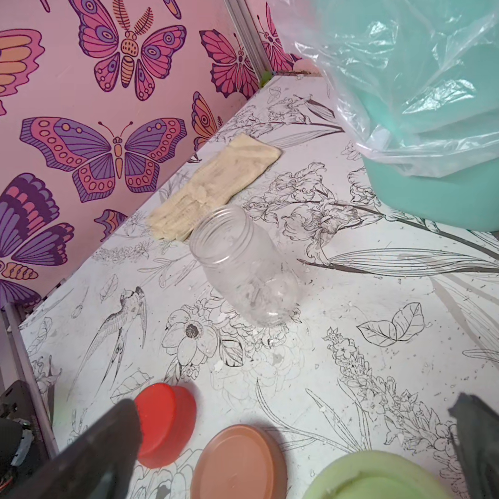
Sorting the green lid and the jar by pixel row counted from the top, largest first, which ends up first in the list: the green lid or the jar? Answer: the green lid
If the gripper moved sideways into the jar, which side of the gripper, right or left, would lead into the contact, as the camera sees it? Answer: left
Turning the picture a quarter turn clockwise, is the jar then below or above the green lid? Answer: above
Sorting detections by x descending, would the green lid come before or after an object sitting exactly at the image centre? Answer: before
